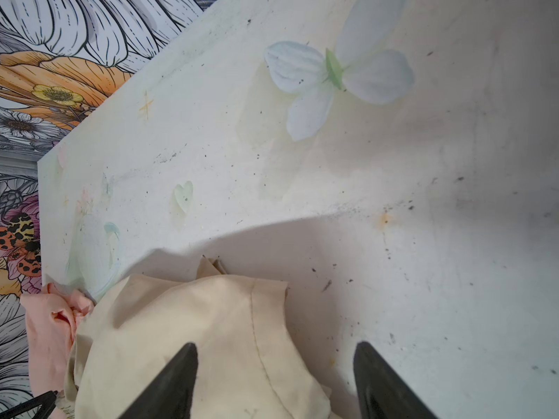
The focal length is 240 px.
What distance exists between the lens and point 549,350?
109 millimetres

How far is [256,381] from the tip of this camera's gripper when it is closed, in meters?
0.078

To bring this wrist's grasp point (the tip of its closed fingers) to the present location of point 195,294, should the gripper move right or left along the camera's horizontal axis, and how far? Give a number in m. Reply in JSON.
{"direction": "left", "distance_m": 0.065}

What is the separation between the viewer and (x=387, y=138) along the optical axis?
151 mm

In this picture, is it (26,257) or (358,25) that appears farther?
(26,257)

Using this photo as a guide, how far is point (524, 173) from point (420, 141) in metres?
0.048

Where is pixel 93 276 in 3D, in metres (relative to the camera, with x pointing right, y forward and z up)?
(-0.322, 0.395, -0.108)

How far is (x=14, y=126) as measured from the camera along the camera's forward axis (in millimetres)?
457

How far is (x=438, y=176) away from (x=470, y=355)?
3.63 inches

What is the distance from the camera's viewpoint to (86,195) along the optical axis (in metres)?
0.416

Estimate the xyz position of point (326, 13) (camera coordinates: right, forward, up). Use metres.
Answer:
(0.034, 0.176, 0.131)

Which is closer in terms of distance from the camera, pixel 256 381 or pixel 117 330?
pixel 256 381

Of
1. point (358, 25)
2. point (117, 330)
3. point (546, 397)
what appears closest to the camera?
point (546, 397)

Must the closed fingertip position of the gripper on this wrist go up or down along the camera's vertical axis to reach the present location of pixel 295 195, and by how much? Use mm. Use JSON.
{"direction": "up", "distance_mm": 65}

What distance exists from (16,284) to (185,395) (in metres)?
0.789

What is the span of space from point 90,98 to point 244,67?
341 mm

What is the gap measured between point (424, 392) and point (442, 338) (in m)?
0.033

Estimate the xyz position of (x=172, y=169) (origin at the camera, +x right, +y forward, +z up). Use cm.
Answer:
(-12.6, 27.6, 4.2)

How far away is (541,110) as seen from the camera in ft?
0.378

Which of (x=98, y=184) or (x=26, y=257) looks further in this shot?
(x=26, y=257)

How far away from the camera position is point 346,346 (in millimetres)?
160

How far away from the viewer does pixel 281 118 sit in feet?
0.639

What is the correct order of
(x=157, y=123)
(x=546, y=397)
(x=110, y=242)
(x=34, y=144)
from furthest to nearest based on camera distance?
(x=34, y=144) → (x=110, y=242) → (x=157, y=123) → (x=546, y=397)

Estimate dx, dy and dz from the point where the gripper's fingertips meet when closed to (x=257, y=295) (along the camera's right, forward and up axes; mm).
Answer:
(-13, 67, -1)

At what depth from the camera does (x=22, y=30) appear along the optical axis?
0.886 feet

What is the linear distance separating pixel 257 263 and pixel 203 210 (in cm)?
8.4

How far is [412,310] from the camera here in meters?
0.139
